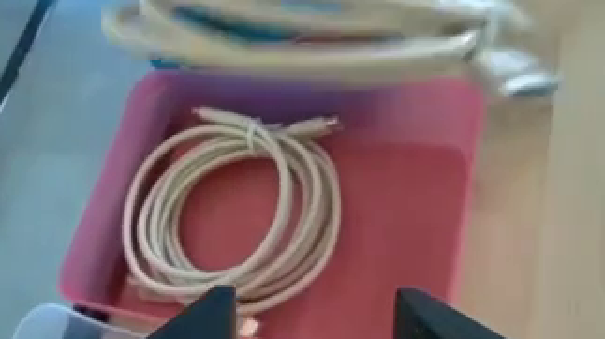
[INFO] left/right shift for the pink bin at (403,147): right 0.096 m
[INFO] the pink bin z-depth: 0.444 m
